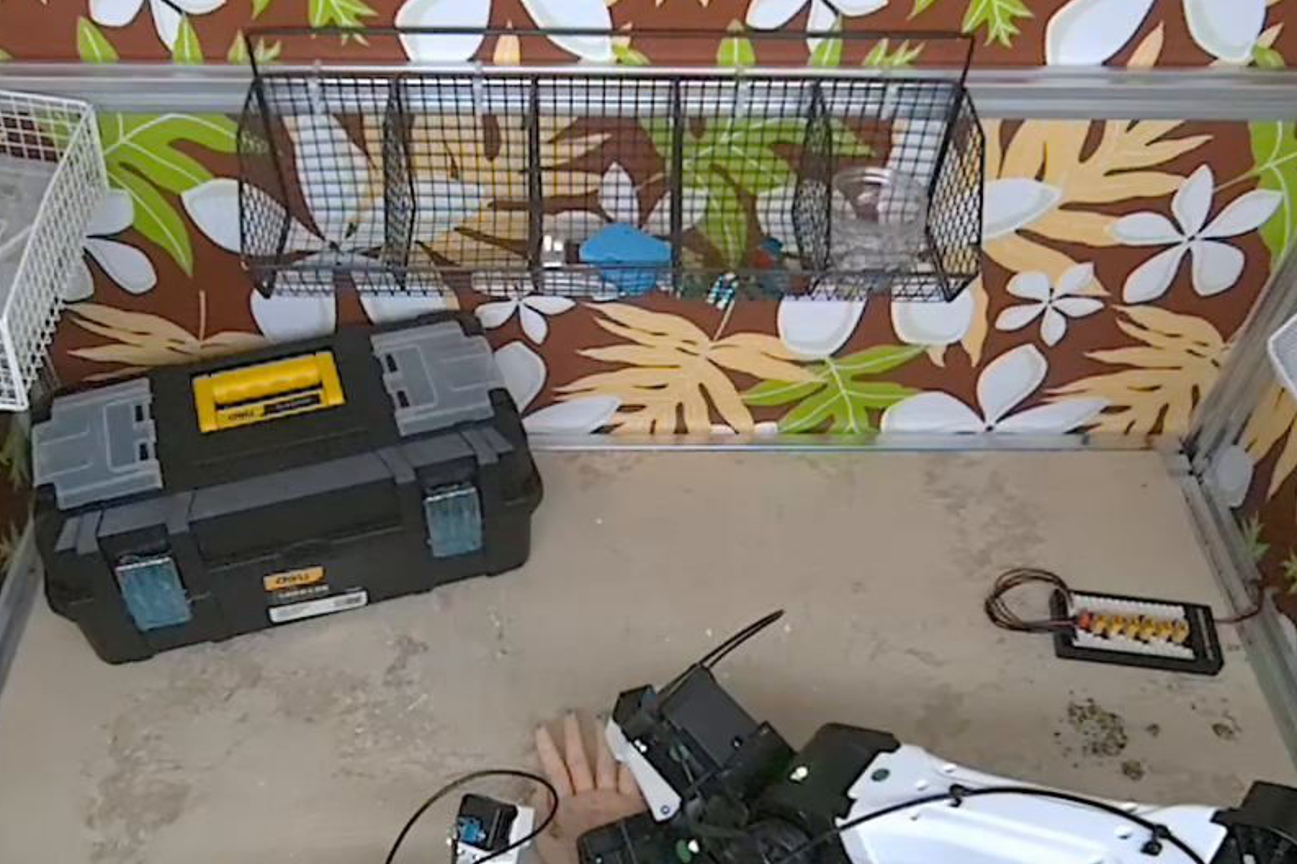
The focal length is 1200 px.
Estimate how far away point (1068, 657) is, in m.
1.058
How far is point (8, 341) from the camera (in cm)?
78.5
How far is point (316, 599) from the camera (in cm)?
106.4
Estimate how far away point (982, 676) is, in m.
1.067
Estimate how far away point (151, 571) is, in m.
0.958
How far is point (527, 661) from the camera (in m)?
1.068
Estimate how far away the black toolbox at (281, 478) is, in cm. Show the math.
Endpoints: (254, 342), (308, 614)
Real span: about 24.4 cm
Span in the image = sqrt((308 - 254)^2 + (614 - 342)^2) = 277 px
Distance from the camera = focal length * real span / span in the image = 1200 * 24.4 / 277 = 105.7 cm
